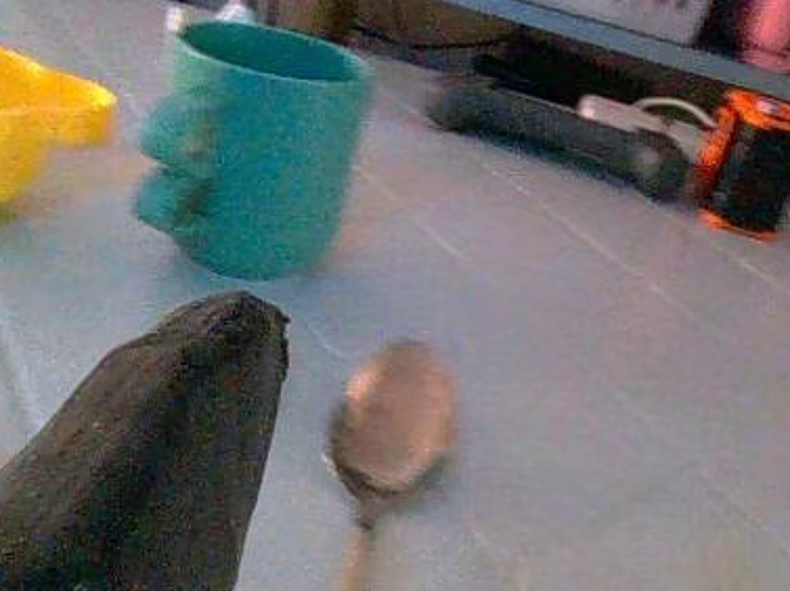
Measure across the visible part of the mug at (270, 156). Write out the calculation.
Actual size ≈ 8.1 cm
Opposite edges: (147, 125), (348, 176)
Size in the image = sqrt((348 - 147)^2 + (176 - 125)^2) = 207 px
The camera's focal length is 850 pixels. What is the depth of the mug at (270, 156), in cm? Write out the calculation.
Depth = focal length * actual size / size in the image = 850 * 8.1 / 207 = 33.3 cm
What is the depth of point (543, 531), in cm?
27.0
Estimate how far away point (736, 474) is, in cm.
32.7
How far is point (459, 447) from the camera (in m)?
0.296
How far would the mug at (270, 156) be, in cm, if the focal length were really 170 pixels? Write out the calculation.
Depth = focal length * actual size / size in the image = 170 * 8.1 / 207 = 6.7 cm
